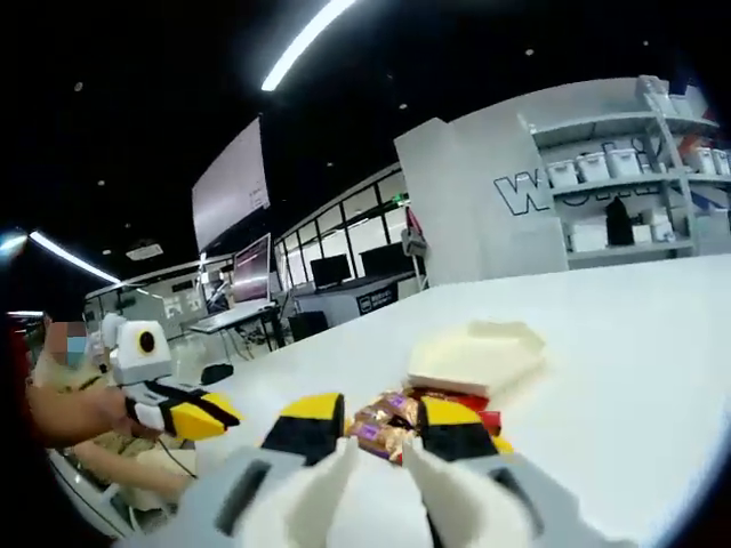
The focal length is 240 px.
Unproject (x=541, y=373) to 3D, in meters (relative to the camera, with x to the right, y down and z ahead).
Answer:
(0.218, 0.113, 0.251)

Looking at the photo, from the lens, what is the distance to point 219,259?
5.204 metres

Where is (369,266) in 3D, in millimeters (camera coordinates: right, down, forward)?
(-146, -383, 4031)

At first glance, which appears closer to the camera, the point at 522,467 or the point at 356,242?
the point at 522,467

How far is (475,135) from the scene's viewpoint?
2.230 m

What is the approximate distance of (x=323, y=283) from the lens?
3021mm

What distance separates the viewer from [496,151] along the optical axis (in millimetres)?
2142

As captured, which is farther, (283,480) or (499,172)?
(499,172)

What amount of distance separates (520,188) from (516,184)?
6.3 centimetres

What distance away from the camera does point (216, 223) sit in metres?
0.773

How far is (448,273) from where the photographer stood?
273.1 cm

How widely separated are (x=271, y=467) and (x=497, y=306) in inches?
26.46

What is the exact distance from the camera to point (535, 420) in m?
0.178

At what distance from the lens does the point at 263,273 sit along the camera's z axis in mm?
759

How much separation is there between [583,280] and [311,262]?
111.09 inches

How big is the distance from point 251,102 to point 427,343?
2.439 metres

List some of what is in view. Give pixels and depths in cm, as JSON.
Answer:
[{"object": "snacks", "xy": [396, 410], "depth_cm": 25.4}, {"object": "cream tray", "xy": [474, 356], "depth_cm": 35.4}]
